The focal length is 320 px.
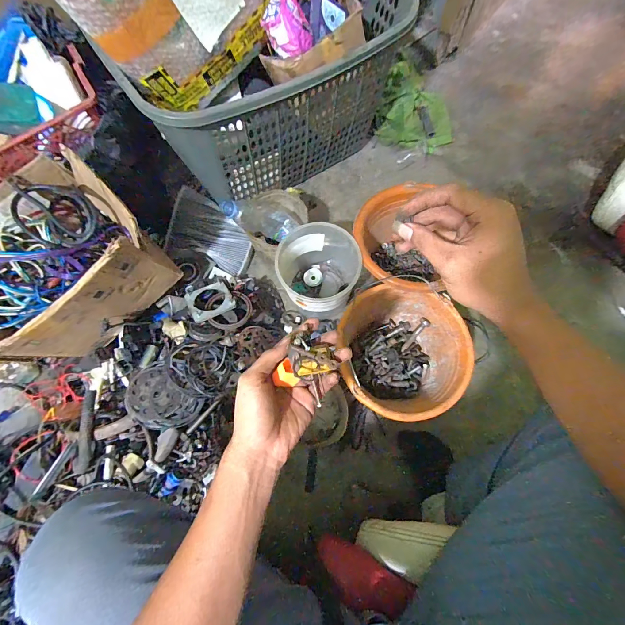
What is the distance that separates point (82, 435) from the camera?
58.1 centimetres

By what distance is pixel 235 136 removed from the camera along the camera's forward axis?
0.607 metres

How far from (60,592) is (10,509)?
45.8cm

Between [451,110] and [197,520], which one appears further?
[451,110]

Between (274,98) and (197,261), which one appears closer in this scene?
(274,98)

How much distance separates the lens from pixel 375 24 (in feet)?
2.299

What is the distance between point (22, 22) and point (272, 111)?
0.439 m

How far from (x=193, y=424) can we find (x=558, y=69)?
1.522 metres

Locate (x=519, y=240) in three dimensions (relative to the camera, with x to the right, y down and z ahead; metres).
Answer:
(0.180, -0.062, 0.276)

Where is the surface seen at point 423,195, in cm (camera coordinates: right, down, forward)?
(10.0, -10.4, 28.7)

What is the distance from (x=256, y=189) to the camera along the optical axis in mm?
777

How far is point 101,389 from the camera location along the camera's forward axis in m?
0.657

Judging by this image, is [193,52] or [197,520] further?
[193,52]

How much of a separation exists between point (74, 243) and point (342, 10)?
671 millimetres

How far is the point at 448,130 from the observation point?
3.057 feet

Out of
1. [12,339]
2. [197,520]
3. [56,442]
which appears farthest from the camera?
[56,442]

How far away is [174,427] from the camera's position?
23.95 inches

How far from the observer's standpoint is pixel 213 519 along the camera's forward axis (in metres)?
0.291

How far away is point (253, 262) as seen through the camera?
821 mm

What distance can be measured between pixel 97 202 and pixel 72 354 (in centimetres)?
30.2

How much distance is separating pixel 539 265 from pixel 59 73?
1.147 m

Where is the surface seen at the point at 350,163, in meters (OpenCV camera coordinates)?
(0.105, -0.409, 0.895)

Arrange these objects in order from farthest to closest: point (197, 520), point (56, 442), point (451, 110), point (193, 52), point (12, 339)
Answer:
point (451, 110) → point (56, 442) → point (193, 52) → point (12, 339) → point (197, 520)
